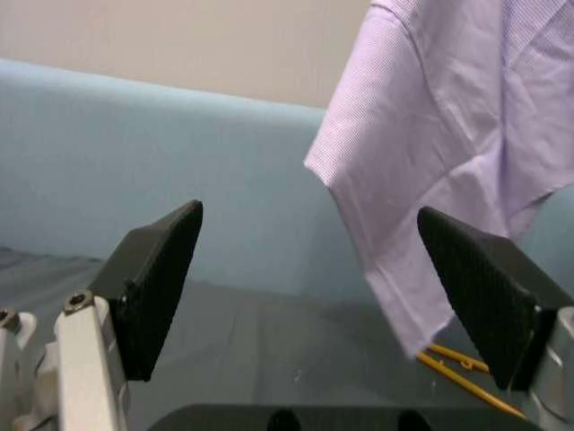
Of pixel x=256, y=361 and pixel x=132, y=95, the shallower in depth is pixel x=256, y=361.
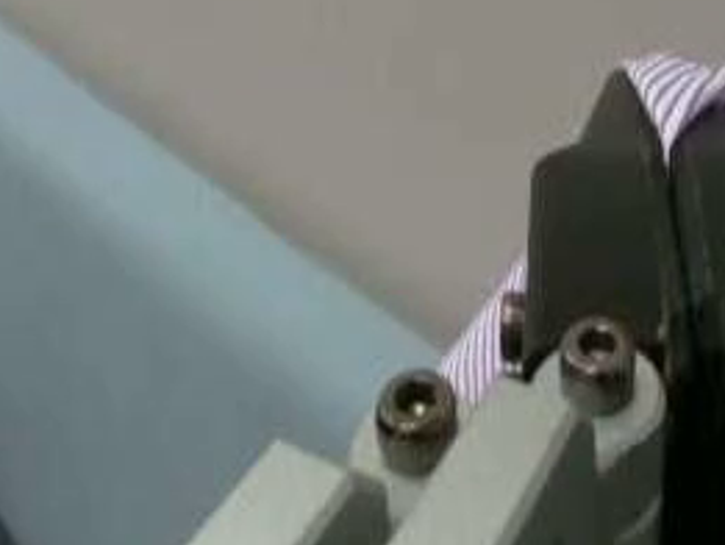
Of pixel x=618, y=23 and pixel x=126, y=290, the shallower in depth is pixel x=618, y=23.
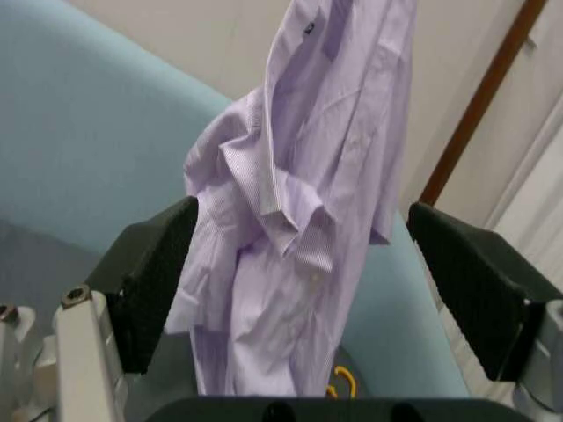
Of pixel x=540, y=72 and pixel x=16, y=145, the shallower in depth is pixel x=16, y=145.
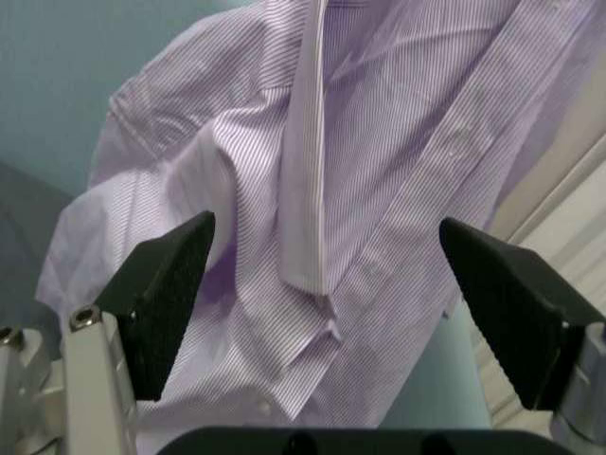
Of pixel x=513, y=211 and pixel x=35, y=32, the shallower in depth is pixel x=35, y=32.
